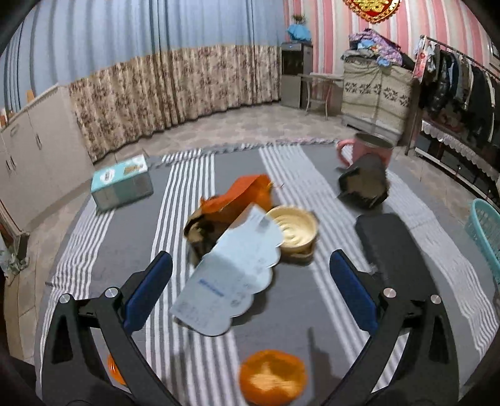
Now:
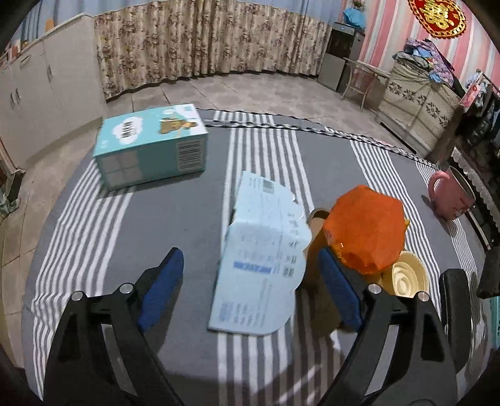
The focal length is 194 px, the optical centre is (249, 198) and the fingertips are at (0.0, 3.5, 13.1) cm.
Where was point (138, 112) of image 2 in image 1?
[113, 166]
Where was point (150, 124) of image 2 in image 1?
[119, 171]
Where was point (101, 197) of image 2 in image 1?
[96, 217]
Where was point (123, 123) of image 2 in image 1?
[105, 173]
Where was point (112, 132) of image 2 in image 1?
[99, 178]
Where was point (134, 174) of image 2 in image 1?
[114, 200]
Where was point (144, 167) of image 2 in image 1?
[118, 195]
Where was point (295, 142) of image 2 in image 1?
[212, 162]
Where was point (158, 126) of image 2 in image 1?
[123, 171]
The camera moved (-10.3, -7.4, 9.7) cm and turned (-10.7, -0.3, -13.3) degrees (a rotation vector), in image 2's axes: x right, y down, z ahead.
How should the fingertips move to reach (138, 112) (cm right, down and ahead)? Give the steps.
Same point in image 1: (113, 166)
Lens distortion: too large to triangulate
Depth ≈ 16.9 cm
Right of the camera ≈ -12.1 cm
Down from the camera ≈ -9.3 cm
From the fingertips = (right, down, depth) - fingertips = (-12.1, -9.3, 16.9) - (0.0, 3.5, 13.1) = (-12.1, -12.8, 3.8) cm
Between the fingers? no
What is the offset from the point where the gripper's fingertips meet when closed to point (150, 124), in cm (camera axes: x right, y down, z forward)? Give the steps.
Same point in image 1: (119, 171)
Lens distortion: too large to triangulate
Depth ≈ 15.8 cm
Right of the camera ≈ -9.5 cm
Down from the camera ≈ -7.2 cm
From the fingertips = (right, down, depth) - fingertips = (-9.5, -7.2, 15.8) - (0.0, 3.5, 13.1) = (-9.5, -10.7, 2.7) cm
Between the fingers? no
